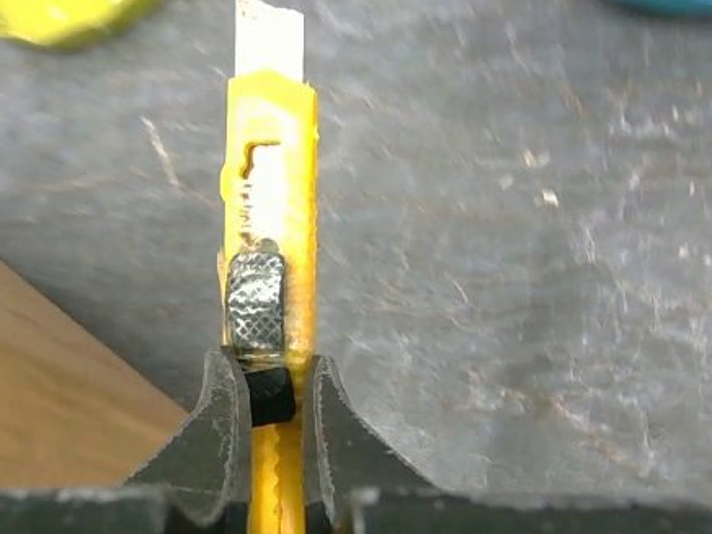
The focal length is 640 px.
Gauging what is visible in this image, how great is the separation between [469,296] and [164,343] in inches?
6.54

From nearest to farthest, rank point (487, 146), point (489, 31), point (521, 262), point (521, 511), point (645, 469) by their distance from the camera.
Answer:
1. point (521, 511)
2. point (645, 469)
3. point (521, 262)
4. point (487, 146)
5. point (489, 31)

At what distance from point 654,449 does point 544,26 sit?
23.3cm

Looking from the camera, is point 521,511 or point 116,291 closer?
point 521,511

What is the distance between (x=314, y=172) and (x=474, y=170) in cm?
20.9

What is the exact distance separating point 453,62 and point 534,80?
4.7cm

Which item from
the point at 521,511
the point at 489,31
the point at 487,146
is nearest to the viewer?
the point at 521,511

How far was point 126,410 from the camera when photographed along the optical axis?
0.241 m

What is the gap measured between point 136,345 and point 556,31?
29.4 centimetres

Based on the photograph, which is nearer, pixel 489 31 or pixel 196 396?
pixel 196 396

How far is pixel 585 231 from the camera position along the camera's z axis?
323mm

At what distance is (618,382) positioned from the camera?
0.293 metres

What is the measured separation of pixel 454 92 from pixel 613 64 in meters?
0.083

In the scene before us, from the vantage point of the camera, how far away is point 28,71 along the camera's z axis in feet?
1.494

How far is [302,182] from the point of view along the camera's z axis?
0.496 feet

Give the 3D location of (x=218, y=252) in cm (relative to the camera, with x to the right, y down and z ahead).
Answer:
(-7.9, -0.8, 36.1)

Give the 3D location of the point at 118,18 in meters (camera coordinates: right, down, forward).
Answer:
(-0.166, -0.174, 0.434)

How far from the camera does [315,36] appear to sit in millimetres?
407

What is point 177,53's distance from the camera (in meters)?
0.428

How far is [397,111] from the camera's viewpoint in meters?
0.372

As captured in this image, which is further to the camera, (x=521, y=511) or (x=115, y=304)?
(x=115, y=304)

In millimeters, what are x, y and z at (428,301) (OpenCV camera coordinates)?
(36, 17, 325)

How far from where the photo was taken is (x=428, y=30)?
15.33 inches
